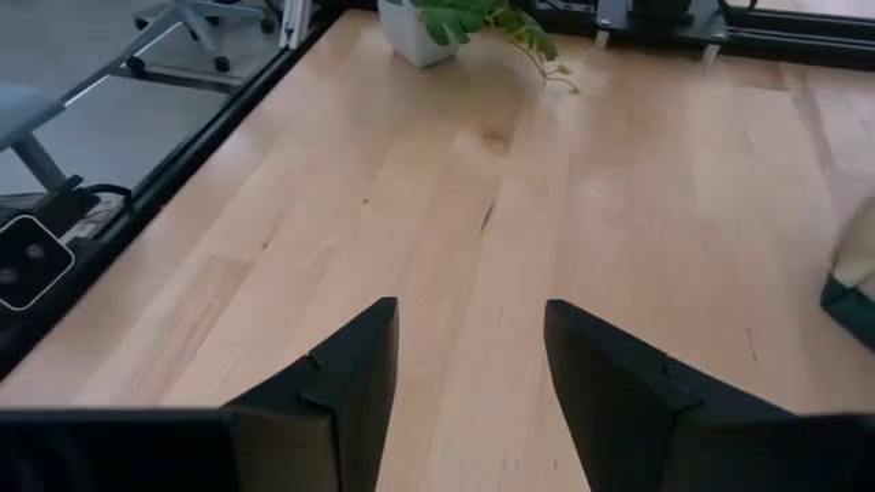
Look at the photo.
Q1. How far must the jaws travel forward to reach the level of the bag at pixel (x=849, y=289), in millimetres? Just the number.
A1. 125

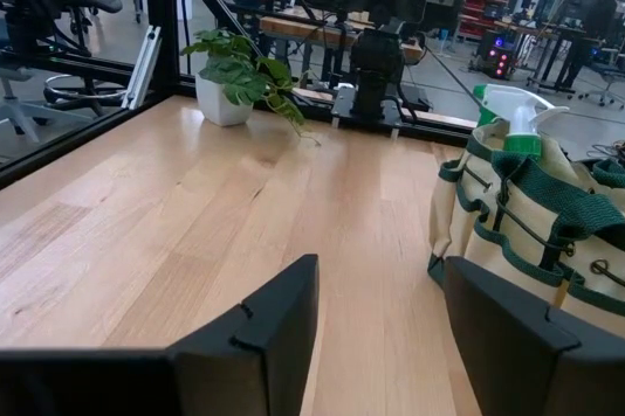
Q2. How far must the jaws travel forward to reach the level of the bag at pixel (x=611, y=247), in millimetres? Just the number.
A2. 90

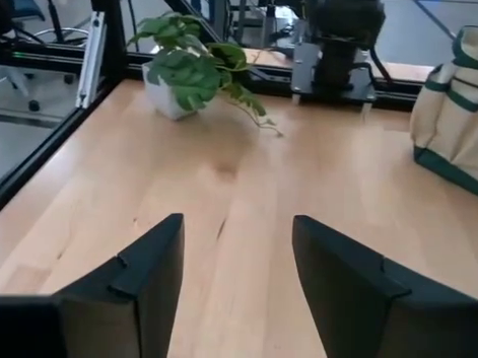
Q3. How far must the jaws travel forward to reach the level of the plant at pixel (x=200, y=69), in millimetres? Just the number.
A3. 310

